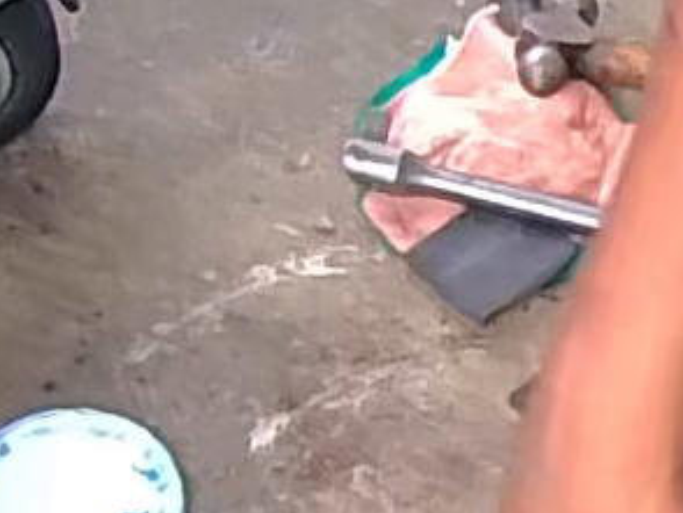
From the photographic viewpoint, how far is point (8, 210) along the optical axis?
73.7 cm

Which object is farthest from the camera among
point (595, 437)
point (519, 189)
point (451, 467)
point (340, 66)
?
point (340, 66)

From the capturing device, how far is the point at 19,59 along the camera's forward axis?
2.341 feet

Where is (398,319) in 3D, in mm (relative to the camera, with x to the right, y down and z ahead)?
(28, 30, 689)

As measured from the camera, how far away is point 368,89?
78.7 centimetres

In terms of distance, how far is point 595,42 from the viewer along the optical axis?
2.383 feet

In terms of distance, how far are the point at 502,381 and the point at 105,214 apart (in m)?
0.22

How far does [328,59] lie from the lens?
802mm

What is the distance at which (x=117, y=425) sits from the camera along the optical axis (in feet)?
2.15

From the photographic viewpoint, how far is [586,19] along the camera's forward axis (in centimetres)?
76.3

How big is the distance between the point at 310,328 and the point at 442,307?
0.212ft

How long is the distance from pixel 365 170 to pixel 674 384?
396 mm

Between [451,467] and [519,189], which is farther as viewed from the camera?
[519,189]

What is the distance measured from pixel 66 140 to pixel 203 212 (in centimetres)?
9.1

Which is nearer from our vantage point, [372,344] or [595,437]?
[595,437]

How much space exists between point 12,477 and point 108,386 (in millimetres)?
60

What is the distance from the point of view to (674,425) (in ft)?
1.11

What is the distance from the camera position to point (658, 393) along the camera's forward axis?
33.4 centimetres

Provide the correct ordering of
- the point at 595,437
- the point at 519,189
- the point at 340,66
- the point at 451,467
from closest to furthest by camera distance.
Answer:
the point at 595,437 < the point at 451,467 < the point at 519,189 < the point at 340,66

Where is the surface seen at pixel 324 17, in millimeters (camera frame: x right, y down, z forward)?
(-10, -138, 821)

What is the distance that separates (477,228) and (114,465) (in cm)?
20.8

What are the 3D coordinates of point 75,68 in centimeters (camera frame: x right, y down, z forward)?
(-14.4, -10.3, 79.3)

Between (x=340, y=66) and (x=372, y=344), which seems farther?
(x=340, y=66)
